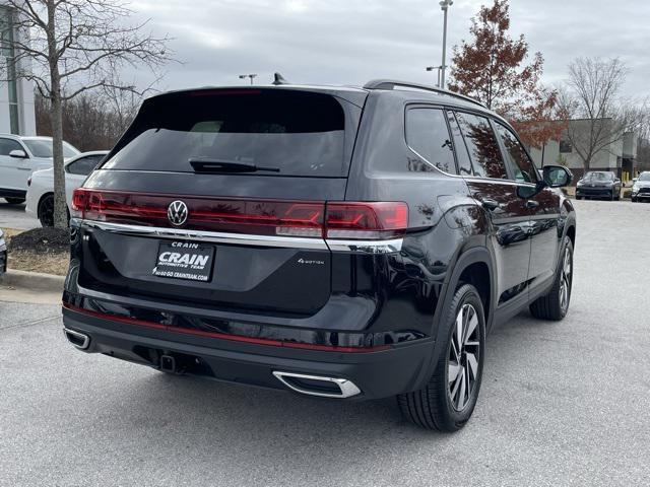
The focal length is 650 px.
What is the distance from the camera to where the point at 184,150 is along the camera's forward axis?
319cm

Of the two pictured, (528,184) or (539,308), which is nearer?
(528,184)

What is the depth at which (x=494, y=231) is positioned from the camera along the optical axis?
3.81 meters

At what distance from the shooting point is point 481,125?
14.3 ft

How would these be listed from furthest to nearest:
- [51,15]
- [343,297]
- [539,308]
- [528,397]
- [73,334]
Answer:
[51,15], [539,308], [528,397], [73,334], [343,297]

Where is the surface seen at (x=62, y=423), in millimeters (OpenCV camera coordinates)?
(-1438, 987, 3562)

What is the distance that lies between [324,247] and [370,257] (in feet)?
0.64

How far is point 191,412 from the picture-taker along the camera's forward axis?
147 inches

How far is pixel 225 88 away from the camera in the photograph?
3.22 m

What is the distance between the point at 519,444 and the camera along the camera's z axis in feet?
11.0

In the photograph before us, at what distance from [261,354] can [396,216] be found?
826mm

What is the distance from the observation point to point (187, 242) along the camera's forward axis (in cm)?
296

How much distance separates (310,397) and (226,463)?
66 cm

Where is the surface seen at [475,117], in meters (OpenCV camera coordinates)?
(1.00, -0.84, 4.30)

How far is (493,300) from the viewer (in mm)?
3881

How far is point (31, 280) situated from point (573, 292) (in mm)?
5974

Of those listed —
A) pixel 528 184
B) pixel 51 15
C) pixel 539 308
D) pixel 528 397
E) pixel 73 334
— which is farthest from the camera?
pixel 51 15

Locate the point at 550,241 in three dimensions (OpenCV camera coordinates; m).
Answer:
(1.82, -0.01, 5.25)

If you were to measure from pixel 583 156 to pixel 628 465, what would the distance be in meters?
54.5

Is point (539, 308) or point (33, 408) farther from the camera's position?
point (539, 308)

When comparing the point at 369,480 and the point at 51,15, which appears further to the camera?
the point at 51,15

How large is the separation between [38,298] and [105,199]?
150 inches

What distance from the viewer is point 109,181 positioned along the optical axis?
3.25 metres
